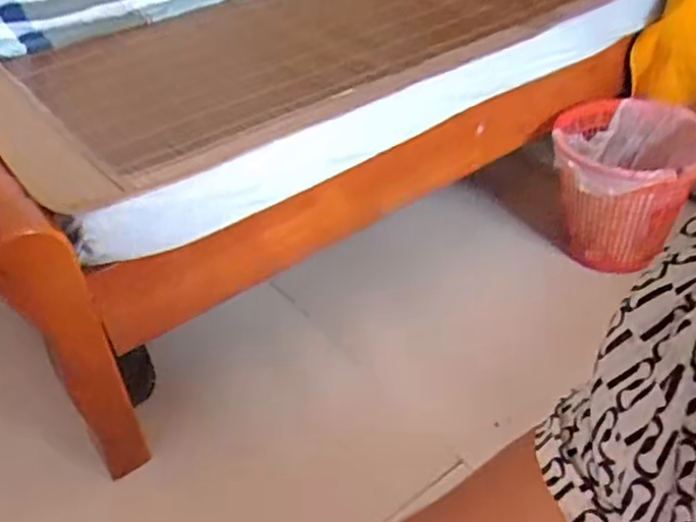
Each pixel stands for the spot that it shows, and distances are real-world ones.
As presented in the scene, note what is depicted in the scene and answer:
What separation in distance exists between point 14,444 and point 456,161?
955 millimetres

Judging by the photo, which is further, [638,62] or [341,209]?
[638,62]

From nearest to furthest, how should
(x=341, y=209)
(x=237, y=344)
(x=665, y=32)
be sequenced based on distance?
(x=341, y=209) → (x=237, y=344) → (x=665, y=32)

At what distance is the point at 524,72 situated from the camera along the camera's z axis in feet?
4.323

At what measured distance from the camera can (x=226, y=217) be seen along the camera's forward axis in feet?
3.164

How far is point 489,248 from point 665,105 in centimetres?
49.0

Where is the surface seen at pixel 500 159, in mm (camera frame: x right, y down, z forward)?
(307, -204, 1357)

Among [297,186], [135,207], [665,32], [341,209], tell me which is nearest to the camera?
[135,207]

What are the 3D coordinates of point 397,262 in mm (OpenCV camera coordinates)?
(99, 3, 1347)

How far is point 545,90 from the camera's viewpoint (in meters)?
1.366

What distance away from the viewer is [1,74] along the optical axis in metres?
1.329

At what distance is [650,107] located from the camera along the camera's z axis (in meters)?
1.431

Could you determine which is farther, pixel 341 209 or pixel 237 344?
pixel 237 344

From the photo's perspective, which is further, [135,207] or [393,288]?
[393,288]

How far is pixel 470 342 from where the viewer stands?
4.849ft

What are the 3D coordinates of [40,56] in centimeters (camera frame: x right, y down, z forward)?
(-63.5, -42.2, 140.5)

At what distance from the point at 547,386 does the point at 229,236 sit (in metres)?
0.863

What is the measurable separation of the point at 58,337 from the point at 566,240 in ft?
3.535

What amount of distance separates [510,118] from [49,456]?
3.475 feet

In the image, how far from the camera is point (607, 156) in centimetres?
140.3

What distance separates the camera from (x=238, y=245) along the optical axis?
3.335 feet

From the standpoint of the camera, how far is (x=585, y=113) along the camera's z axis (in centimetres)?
142.3

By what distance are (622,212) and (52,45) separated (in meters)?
1.231
